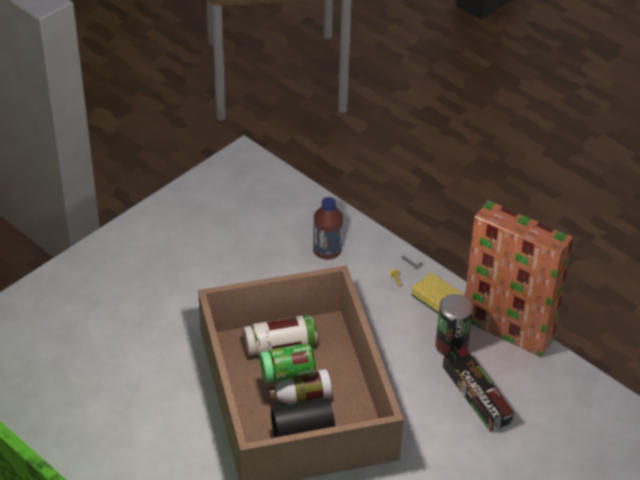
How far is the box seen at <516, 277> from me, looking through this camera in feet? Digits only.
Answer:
9.4
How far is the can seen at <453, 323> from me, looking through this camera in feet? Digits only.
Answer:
9.5
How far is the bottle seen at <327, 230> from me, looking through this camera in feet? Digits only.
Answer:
10.1
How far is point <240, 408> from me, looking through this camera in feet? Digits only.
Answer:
9.4
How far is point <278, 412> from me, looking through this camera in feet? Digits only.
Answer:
9.0
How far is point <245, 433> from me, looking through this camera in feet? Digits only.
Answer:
9.2
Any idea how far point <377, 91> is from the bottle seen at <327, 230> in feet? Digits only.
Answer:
5.7
